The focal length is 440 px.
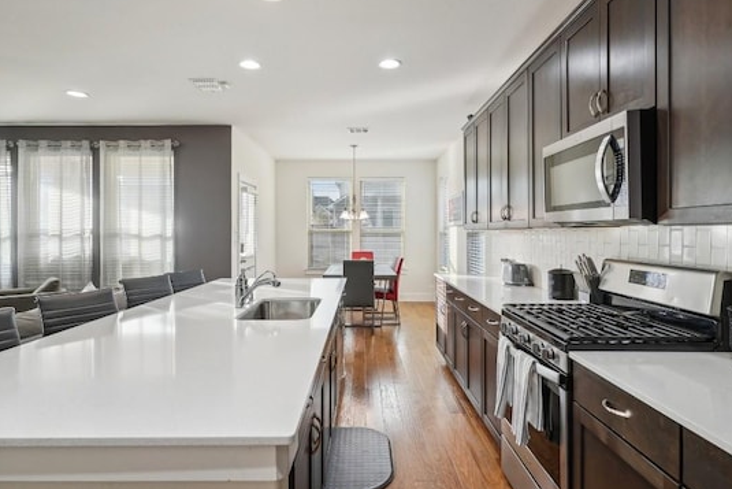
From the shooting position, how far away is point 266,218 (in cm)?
711

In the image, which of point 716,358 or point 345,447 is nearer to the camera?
point 716,358

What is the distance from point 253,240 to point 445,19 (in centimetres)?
451

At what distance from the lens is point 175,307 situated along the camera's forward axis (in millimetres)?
2533

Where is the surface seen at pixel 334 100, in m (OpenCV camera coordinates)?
(-0.30, -1.38, 4.13)

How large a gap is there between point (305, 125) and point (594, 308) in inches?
155

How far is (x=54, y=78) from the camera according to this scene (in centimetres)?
347

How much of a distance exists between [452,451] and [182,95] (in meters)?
3.63

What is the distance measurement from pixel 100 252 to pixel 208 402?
15.6 feet

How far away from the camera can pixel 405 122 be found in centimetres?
502

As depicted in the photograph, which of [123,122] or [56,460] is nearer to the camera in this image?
[56,460]

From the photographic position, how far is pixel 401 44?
2.82 m

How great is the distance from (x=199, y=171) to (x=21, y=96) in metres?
1.72

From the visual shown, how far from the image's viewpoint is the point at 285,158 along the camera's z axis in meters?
7.62

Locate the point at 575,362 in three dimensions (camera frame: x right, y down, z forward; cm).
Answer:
(74, 41, 155)

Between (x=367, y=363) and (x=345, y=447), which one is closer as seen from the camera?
(x=345, y=447)

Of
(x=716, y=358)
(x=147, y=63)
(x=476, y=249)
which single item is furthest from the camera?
(x=476, y=249)

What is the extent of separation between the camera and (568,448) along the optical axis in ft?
5.24

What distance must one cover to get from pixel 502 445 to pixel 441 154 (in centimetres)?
549

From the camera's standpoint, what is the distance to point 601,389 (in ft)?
4.54

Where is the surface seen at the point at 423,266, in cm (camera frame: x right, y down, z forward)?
(104, 39, 795)

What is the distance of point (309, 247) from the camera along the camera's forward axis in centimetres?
788

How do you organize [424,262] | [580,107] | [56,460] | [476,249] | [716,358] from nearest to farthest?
1. [56,460]
2. [716,358]
3. [580,107]
4. [476,249]
5. [424,262]
